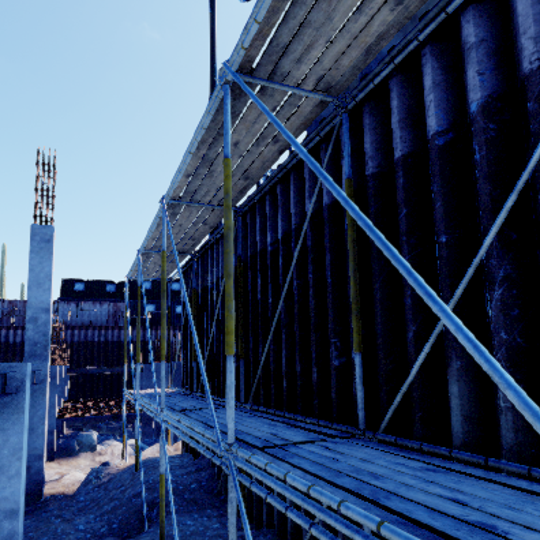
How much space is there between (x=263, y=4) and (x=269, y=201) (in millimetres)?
4166

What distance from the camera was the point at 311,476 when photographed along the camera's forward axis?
309 cm

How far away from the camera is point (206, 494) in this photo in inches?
373

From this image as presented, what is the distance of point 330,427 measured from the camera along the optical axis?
5.68m

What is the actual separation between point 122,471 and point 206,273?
589 centimetres

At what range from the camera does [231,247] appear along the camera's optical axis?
446cm

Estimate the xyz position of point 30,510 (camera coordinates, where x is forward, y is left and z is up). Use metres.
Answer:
(10.98, 6.19, -6.26)

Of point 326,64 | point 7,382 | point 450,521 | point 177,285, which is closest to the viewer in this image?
point 450,521

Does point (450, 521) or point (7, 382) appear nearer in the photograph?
point (450, 521)

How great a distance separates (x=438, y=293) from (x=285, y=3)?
2963 mm

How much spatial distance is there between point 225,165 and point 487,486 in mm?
3645

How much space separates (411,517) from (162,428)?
5900mm

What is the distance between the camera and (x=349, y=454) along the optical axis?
3743mm

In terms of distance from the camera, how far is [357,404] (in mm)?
4702

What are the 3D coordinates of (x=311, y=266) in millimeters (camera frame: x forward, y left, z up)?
(6216, -595, 27)

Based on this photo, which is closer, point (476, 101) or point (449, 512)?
point (449, 512)

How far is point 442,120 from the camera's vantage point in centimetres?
412

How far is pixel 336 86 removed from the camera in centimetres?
521

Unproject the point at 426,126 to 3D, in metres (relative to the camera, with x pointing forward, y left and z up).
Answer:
(4.46, -1.57, 1.42)

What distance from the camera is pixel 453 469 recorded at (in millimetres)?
3119

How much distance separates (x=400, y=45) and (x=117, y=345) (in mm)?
35539

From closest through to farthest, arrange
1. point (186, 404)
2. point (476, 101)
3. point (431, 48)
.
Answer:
point (476, 101)
point (431, 48)
point (186, 404)

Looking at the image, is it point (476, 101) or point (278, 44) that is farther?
point (278, 44)
